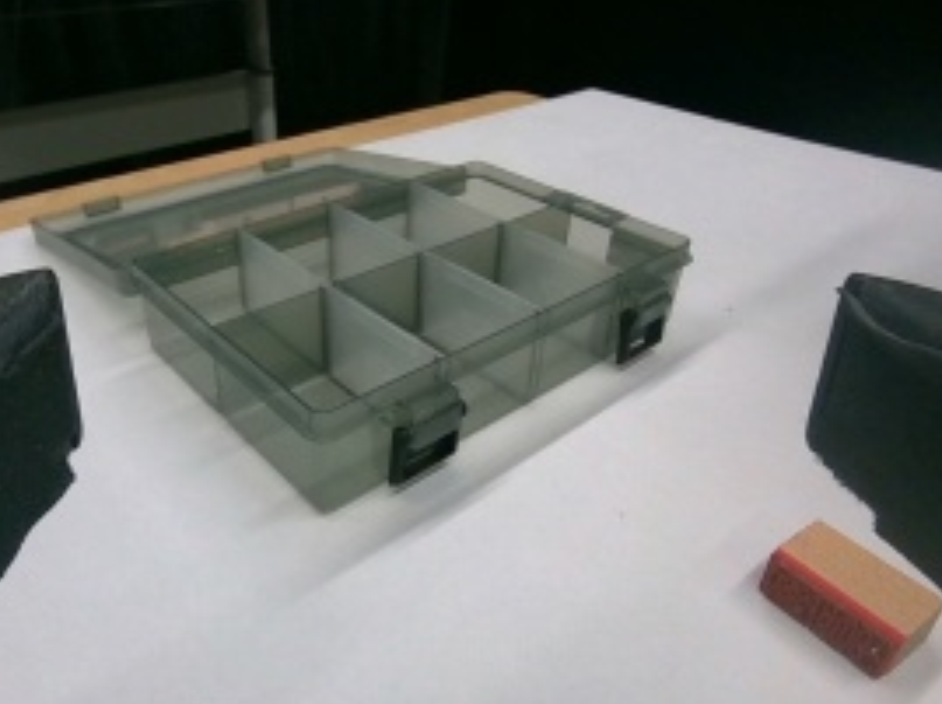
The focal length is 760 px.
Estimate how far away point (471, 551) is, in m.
0.227
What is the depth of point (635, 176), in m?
0.527
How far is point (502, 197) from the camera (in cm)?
38.6
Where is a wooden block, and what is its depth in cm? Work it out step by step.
Position in the image: (838, 590)
Edge pixels: (820, 638), (875, 556)
Size in the image = √((875 − 820)² + (638 − 556)²) = 99 px
Physical size ≈ 2.7 cm
Depth = focal length × physical size / size in the image = 760 × 2.7 / 99 = 20.7 cm
